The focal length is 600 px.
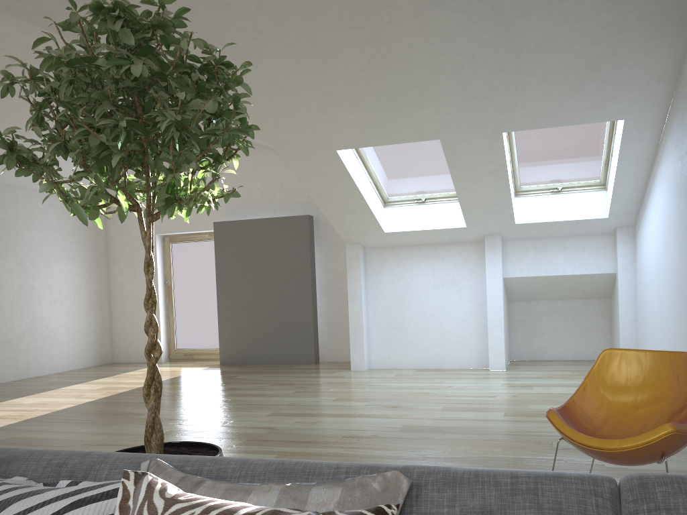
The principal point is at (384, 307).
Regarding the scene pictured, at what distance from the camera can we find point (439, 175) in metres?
6.98

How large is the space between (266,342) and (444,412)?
4675 millimetres

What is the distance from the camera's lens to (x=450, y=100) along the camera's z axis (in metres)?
5.13

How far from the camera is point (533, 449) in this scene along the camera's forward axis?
3861 mm

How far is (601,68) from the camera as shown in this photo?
184 inches

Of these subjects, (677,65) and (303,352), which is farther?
(303,352)

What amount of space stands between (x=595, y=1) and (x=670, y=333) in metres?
2.86

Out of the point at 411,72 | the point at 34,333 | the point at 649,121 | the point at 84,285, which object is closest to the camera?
the point at 411,72

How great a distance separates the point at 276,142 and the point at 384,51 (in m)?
1.68

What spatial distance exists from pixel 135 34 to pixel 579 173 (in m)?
5.97

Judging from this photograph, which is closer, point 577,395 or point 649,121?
point 577,395

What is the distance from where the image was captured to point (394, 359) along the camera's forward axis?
26.4 feet

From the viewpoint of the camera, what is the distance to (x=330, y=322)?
9.19m

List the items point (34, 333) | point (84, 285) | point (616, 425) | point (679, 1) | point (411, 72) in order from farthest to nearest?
1. point (84, 285)
2. point (34, 333)
3. point (411, 72)
4. point (679, 1)
5. point (616, 425)

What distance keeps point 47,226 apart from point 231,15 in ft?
20.3

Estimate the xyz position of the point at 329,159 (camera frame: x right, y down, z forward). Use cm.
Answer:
(-57, -151, 611)

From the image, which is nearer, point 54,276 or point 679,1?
point 679,1

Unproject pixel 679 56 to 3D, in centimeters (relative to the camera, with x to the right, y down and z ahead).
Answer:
(222, -189, 449)

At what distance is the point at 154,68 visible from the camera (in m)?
1.61

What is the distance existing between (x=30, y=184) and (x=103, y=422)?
16.8ft

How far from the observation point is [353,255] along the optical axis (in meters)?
7.98

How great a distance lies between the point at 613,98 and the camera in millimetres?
4981

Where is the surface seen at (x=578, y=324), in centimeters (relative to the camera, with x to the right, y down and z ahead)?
(267, 25, 821)
